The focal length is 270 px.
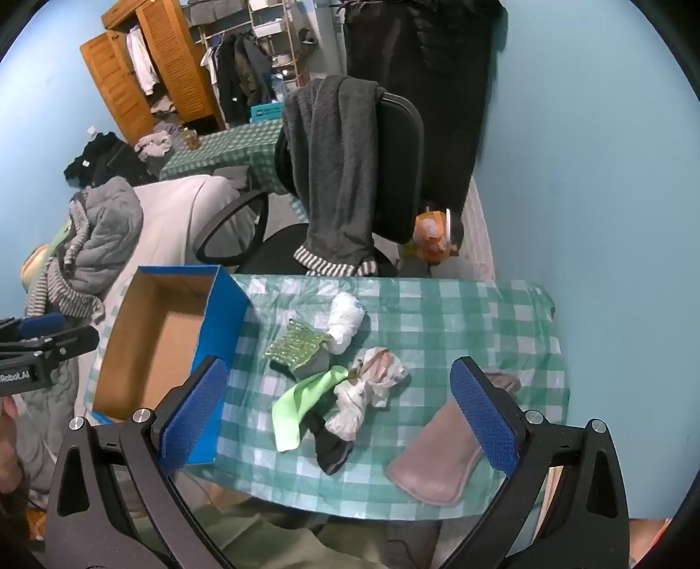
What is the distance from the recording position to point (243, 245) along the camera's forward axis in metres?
1.424

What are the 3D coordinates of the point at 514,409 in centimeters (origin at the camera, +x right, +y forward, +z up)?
(5.8, 6.8, -4.1)

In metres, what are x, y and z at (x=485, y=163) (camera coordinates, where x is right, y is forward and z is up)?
(0.530, 0.803, 0.435)

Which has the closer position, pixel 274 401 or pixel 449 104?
pixel 274 401

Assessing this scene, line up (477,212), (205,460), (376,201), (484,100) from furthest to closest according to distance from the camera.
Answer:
(477,212) > (484,100) > (376,201) > (205,460)

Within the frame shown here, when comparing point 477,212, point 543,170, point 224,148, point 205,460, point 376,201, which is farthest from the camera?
point 224,148

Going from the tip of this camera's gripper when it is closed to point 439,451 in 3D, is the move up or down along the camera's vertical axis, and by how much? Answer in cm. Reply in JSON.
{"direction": "down", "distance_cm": 17.6}

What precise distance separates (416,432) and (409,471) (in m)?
0.061

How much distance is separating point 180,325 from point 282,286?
0.760ft

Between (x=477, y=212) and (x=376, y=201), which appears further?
(x=477, y=212)

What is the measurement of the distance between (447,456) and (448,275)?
0.637 meters

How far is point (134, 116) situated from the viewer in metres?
1.630

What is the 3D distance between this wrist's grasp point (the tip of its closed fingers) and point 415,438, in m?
0.265

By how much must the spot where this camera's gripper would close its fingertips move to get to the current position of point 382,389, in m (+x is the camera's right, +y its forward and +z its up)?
(0.059, 0.218, -0.108)

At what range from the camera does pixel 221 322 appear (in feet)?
1.279

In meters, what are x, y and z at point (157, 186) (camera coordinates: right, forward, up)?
(-1.091, 1.283, 0.588)

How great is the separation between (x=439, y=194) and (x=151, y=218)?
1417 mm

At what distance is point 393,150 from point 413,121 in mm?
84

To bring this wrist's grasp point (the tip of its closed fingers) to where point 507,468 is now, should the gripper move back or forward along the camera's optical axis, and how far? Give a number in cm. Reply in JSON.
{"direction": "back", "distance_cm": 7.3}

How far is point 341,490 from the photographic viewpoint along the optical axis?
0.300 metres

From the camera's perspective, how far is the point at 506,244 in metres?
0.659

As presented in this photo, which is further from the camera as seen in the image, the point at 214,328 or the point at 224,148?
the point at 224,148

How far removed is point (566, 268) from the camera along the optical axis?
1.162 ft

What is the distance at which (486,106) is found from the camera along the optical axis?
69.4 cm

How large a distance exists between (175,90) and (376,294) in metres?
2.599

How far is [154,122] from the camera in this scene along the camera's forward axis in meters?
1.876

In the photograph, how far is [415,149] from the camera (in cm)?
47.9
